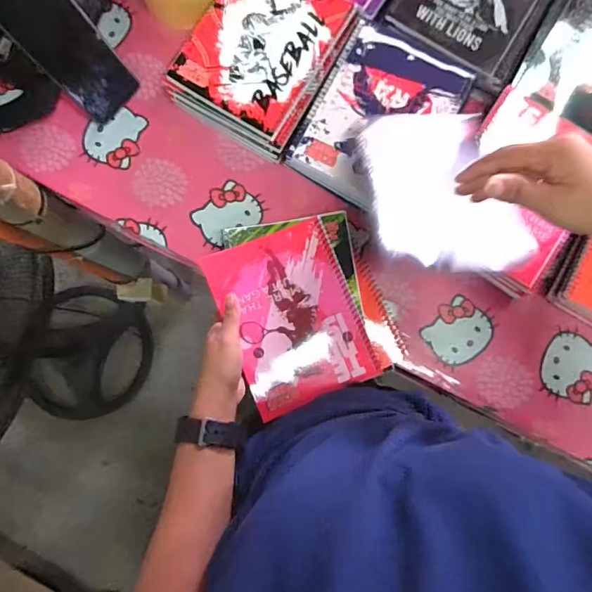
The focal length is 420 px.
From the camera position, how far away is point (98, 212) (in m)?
0.534

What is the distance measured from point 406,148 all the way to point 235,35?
0.811 feet

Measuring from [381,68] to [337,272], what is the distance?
0.835 feet

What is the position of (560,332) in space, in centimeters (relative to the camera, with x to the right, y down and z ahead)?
(32.7, 4.6, 52.5)

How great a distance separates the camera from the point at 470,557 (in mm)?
216

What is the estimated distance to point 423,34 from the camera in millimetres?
516

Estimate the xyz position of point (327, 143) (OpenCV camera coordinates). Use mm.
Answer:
(37, -180, 498)

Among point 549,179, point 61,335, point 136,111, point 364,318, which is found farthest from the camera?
point 61,335

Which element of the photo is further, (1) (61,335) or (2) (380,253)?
(1) (61,335)

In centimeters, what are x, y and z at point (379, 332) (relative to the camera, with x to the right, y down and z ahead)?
(9.9, 4.3, 50.3)

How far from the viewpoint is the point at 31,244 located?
0.586m

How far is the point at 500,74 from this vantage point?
517 millimetres

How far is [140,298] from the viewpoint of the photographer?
93.5 centimetres

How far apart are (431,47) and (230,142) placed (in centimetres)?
27.0

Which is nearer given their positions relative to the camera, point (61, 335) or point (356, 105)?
point (356, 105)

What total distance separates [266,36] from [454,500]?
522mm

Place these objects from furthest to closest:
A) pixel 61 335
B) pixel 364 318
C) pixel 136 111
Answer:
pixel 61 335 → pixel 136 111 → pixel 364 318

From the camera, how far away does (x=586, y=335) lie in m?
0.524

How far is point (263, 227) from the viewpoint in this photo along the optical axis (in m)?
0.509

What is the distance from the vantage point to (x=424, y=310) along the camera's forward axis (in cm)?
52.7

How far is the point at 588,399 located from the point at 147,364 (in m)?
1.169

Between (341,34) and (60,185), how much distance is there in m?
0.397
